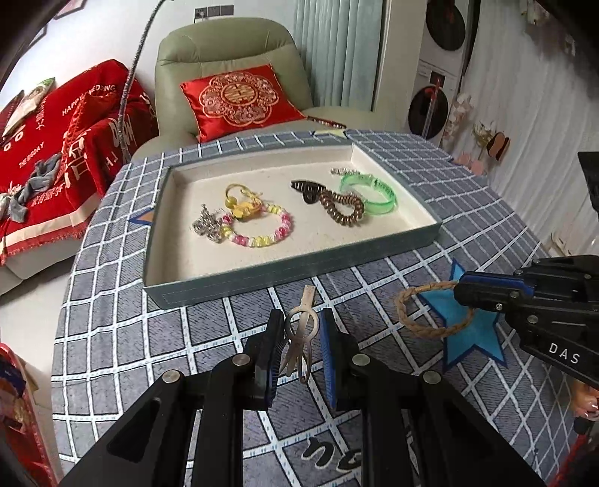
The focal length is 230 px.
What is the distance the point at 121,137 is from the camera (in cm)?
49.6

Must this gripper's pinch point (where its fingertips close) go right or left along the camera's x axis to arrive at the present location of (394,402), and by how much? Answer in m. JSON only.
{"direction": "right", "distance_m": 0.028}

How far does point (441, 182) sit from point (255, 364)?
1.407 ft

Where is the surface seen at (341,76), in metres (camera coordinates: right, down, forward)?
(0.195, -0.896, 0.889)

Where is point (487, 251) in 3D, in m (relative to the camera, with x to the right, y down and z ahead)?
(0.257, -0.007, 0.244)

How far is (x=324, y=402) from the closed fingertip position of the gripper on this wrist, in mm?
67

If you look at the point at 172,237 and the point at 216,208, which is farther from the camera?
the point at 216,208

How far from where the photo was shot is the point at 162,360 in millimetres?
143

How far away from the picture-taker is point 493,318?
178mm

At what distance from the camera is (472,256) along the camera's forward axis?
0.774ft

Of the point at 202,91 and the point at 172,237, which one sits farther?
the point at 202,91

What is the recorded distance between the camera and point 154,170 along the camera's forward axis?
342 millimetres

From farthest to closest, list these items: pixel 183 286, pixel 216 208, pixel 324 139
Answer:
pixel 324 139, pixel 216 208, pixel 183 286

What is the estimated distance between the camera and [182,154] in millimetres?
378

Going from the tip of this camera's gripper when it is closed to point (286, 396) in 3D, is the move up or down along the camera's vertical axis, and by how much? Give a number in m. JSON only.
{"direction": "down", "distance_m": 0.061}

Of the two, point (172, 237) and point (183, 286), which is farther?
point (172, 237)

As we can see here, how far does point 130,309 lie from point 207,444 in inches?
7.36

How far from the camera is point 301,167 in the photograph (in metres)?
0.333

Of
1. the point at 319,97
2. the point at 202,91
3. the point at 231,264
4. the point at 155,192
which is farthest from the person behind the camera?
the point at 319,97

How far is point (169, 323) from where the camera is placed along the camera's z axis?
0.541 feet

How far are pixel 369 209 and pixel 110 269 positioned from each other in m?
0.311

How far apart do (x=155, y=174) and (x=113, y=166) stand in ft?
1.567

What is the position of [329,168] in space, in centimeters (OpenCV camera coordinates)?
(4.2, -13.5, 33.6)

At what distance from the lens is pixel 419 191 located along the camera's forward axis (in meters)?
0.321

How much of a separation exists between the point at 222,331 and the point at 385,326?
13.1cm

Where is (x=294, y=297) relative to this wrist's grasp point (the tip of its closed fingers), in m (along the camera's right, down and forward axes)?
(-0.006, -0.001, 0.060)

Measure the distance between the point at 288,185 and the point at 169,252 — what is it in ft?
0.559
